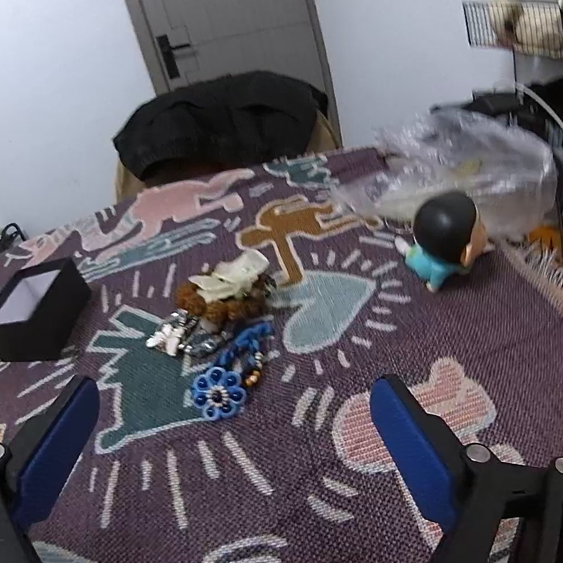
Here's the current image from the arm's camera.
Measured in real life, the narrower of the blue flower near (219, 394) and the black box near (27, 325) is the blue flower.
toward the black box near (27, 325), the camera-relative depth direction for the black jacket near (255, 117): closer
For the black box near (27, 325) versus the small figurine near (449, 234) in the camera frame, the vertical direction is down.
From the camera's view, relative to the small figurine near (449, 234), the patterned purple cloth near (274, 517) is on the left.
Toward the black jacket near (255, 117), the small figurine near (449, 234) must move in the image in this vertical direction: up.
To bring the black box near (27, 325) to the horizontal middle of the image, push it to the right.
